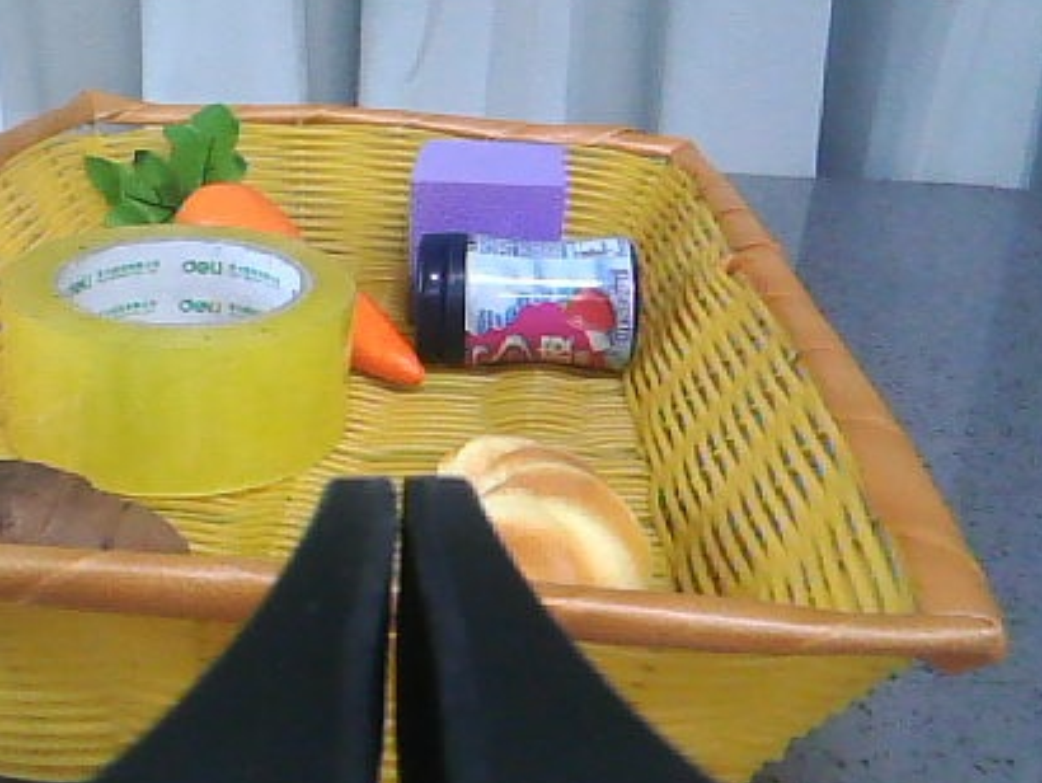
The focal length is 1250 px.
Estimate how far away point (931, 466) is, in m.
0.417
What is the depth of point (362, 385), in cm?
44.0
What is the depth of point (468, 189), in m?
0.471
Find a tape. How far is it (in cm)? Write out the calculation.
Pixel: (176, 357)
Opposite edges: (3, 360), (346, 360)
Size in pixels = 346 - 3 = 343 px
Physical size ≈ 10.2 cm
Depth = focal length · physical size / size in pixels = 1250 · 10.2 / 343 = 37.2 cm
